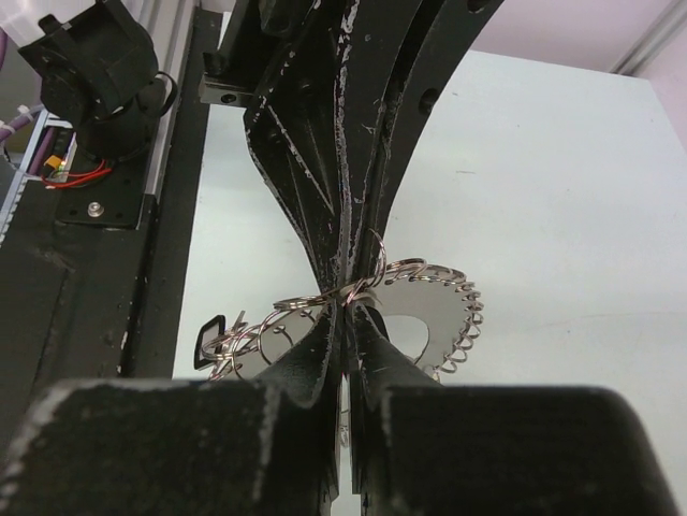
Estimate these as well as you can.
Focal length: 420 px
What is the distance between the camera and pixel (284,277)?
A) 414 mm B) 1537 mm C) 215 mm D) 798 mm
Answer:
A)
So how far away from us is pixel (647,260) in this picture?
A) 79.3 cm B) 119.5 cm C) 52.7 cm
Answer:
C)
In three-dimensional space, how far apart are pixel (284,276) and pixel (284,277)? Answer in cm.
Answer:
0.1 cm.
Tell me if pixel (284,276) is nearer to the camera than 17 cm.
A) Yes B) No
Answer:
B)
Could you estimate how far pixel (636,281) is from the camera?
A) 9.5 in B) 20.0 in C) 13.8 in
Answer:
B)
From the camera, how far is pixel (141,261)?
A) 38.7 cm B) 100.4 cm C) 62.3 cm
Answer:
A)
